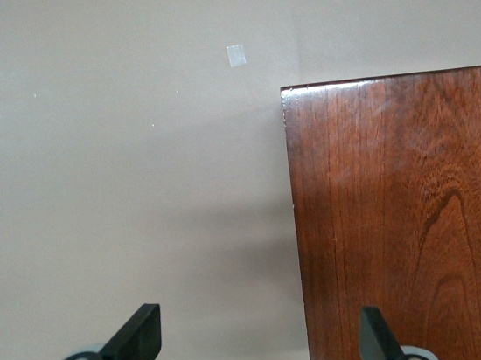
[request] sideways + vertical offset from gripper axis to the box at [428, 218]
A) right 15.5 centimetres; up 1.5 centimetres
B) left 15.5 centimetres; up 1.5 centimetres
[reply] A) right 15.5 centimetres; up 1.5 centimetres
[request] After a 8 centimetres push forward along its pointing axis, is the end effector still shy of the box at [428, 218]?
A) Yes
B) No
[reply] A) Yes
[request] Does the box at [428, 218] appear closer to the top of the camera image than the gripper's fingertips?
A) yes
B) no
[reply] A) yes
